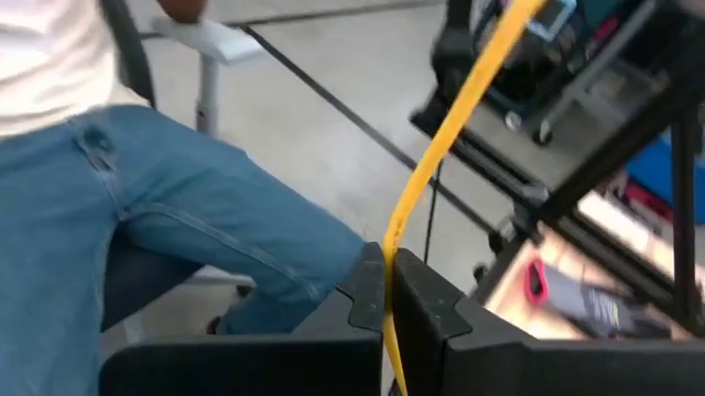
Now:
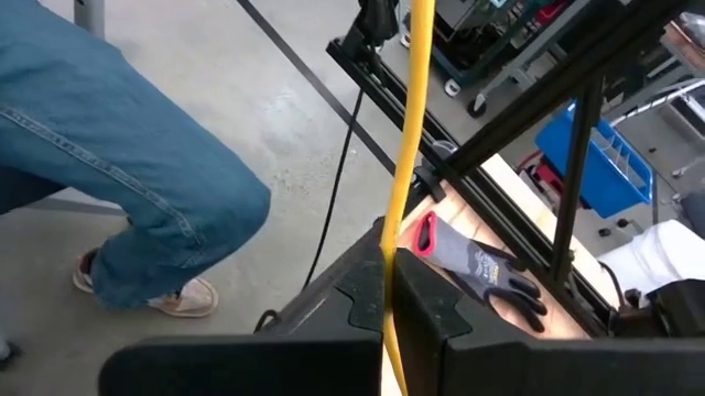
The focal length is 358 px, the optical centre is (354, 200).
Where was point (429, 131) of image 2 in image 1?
[514, 179]
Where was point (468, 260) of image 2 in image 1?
[584, 302]
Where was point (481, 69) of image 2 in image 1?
[541, 99]
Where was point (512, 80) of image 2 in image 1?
[575, 104]
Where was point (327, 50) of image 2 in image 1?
[412, 121]
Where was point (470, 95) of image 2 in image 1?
[533, 124]
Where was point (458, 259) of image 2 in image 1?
[574, 302]
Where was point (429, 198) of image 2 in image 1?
[528, 242]
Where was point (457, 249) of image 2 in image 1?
[570, 292]
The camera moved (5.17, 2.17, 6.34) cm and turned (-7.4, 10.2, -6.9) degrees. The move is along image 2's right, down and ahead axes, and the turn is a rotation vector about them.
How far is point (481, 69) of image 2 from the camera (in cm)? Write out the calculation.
In image 1: (541, 99)
Lens distortion: small
With the camera's turn undone = (541, 99) rotated by (7.4, -10.2, 6.9) degrees = (485, 76)
Disparity in y = 76 - 69 = 7 px, too small to triangulate
Depth ~ 226.0 cm
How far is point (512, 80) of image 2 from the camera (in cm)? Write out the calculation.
In image 1: (575, 104)
Lens distortion: small
With the camera's turn undone = (575, 104) rotated by (7.4, -10.2, 6.9) degrees = (513, 86)
Disparity in y = 86 - 80 = 6 px, too small to triangulate
Depth ~ 273.1 cm
